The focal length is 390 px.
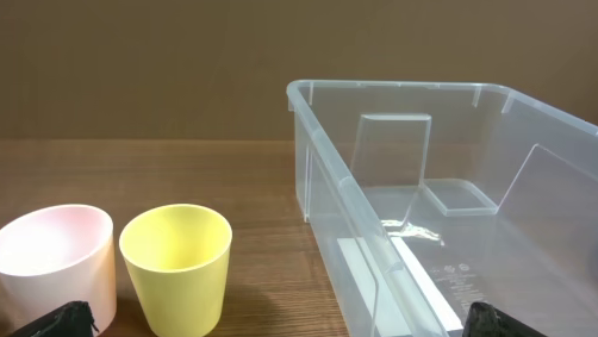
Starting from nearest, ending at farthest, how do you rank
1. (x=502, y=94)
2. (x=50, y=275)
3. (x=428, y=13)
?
(x=50, y=275) → (x=502, y=94) → (x=428, y=13)

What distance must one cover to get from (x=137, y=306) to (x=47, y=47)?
1.330 feet

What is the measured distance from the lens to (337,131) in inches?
18.27

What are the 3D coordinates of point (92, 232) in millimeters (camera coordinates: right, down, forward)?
(-158, 49, 285)

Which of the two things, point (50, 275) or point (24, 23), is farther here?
point (24, 23)

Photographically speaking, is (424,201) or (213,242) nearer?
(213,242)

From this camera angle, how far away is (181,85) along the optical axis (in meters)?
0.562

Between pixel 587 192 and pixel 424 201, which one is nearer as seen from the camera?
pixel 587 192

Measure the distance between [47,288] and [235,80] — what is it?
40.6 centimetres

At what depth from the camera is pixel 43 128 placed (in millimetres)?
562

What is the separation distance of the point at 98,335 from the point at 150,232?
0.085 meters

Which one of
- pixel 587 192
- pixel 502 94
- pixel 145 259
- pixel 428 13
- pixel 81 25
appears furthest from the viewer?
pixel 428 13

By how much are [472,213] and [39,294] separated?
0.436 m

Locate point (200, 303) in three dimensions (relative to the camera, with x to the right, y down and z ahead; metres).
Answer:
(-0.067, 0.092, 0.256)

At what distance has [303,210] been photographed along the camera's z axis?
44.2 centimetres

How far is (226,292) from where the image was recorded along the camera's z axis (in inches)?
12.90

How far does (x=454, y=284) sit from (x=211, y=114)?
16.08 inches

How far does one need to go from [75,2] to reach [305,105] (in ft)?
1.163

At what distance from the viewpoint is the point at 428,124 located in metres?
0.477

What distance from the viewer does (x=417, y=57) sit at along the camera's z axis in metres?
0.595

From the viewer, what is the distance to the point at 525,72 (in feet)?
2.075

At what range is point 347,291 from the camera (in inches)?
11.38

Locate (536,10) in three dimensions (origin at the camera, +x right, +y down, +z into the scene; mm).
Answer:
(346, -231, 587)
